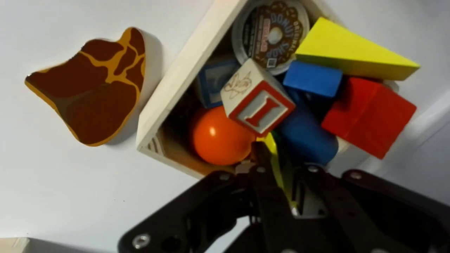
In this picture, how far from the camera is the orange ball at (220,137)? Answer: 16.9 cm.
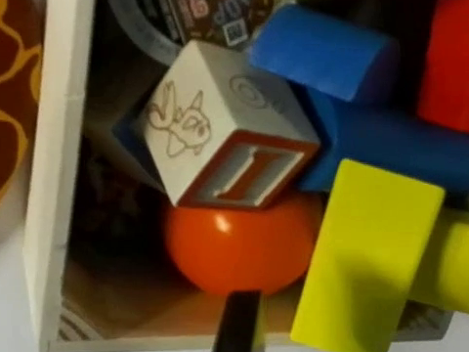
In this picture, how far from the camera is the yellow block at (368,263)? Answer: 19.8 cm.
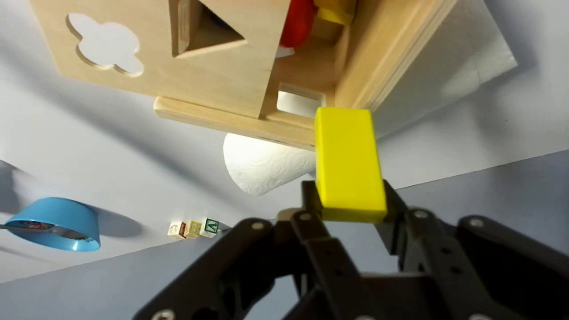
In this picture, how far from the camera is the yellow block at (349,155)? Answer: 16.5 cm.
